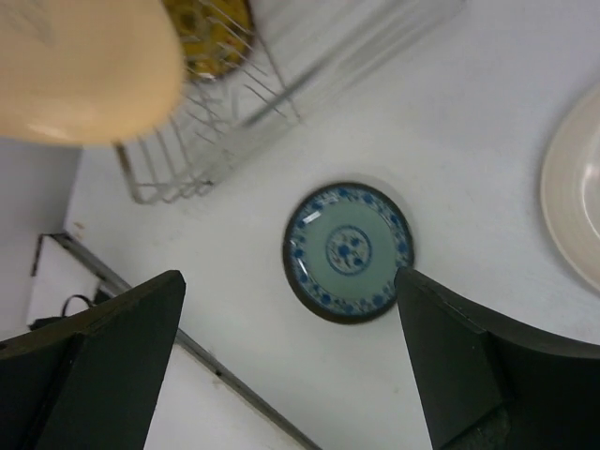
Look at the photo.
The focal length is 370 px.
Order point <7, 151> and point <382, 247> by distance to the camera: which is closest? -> point <382, 247>
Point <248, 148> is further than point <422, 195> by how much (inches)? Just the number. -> 4.1
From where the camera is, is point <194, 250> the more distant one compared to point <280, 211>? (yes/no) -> Yes
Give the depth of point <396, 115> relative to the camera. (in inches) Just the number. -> 14.7
